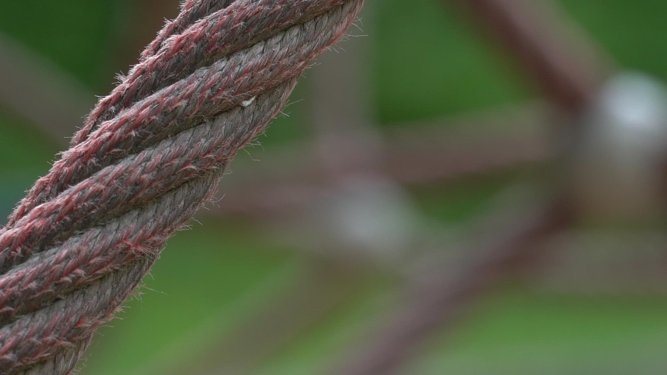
For my lab report, what is the width of the blurry metal fitting at pixel (x=367, y=219)? Best guess: 50 mm.
